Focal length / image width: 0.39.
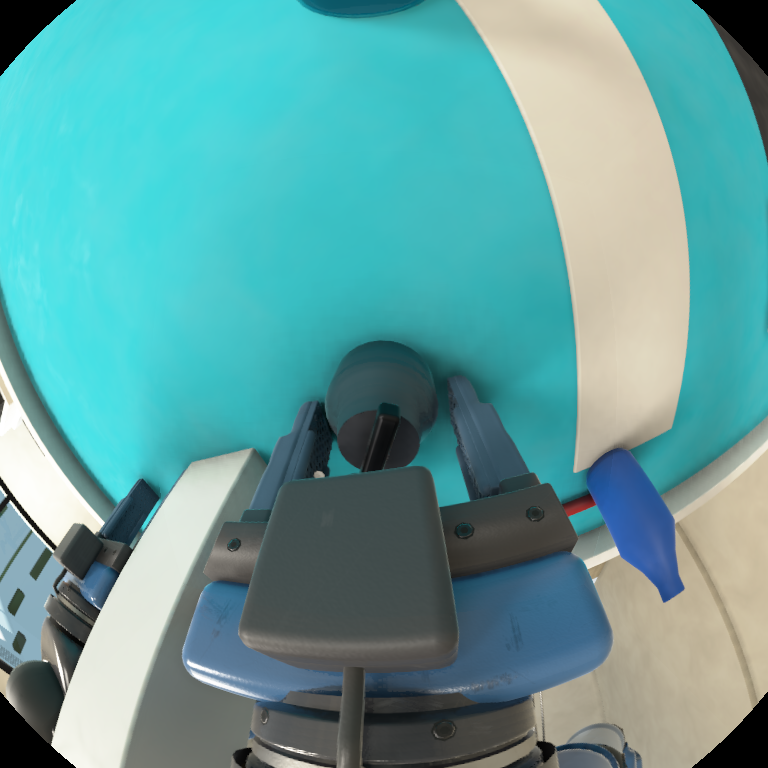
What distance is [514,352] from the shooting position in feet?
0.463

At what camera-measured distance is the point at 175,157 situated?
0.095 meters

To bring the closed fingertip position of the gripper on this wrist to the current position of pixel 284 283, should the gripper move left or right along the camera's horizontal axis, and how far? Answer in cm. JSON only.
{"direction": "left", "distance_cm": 4.8}

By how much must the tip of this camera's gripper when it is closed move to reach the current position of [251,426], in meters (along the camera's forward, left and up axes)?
(0.013, 0.083, -0.012)

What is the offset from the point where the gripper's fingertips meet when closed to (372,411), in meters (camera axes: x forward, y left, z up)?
(-0.052, 0.005, 0.005)

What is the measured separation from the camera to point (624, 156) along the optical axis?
0.273 feet

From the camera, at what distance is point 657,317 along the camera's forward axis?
122 millimetres

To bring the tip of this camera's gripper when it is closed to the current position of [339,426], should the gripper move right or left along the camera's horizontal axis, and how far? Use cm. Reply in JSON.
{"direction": "left", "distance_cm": 1.8}

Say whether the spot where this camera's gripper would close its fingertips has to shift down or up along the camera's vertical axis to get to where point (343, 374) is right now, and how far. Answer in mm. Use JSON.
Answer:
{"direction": "up", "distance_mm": 18}

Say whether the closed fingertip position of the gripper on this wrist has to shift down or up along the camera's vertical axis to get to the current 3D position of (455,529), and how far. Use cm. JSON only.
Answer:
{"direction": "down", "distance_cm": 1.9}

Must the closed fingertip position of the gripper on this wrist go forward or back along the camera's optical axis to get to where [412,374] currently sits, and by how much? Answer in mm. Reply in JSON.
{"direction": "back", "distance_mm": 36}

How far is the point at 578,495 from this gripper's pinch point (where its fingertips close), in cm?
17.8

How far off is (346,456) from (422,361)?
57 millimetres

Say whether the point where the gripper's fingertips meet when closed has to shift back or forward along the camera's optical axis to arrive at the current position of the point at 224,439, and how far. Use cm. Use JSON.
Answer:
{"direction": "forward", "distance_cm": 1.9}

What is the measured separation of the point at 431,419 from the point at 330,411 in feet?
0.144

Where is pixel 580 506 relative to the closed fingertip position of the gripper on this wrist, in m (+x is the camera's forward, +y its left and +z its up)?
(0.028, -0.154, -0.083)

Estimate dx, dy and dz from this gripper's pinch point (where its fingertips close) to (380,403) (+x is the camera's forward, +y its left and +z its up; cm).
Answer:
(-4.9, 0.3, 0.7)

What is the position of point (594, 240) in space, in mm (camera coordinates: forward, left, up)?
(108, -104, 71)

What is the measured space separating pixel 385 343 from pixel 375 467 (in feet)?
0.192

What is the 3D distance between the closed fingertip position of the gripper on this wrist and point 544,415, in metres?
0.094
